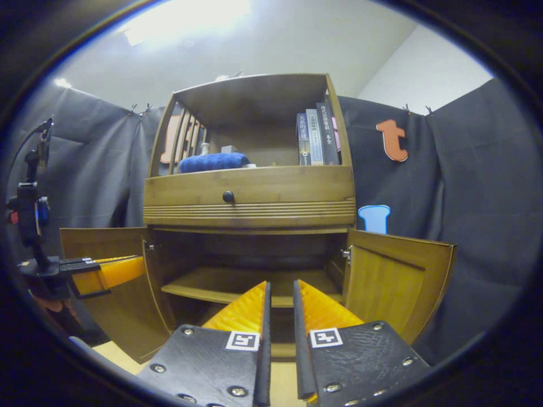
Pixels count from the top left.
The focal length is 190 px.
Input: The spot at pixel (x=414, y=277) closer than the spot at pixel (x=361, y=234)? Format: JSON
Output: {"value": true}
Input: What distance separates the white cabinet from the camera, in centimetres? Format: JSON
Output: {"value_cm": null}
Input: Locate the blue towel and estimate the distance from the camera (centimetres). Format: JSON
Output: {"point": [214, 162], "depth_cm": 43.9}
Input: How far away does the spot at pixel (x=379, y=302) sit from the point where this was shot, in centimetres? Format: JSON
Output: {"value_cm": 21.5}
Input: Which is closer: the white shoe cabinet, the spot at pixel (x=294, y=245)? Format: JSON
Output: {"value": null}
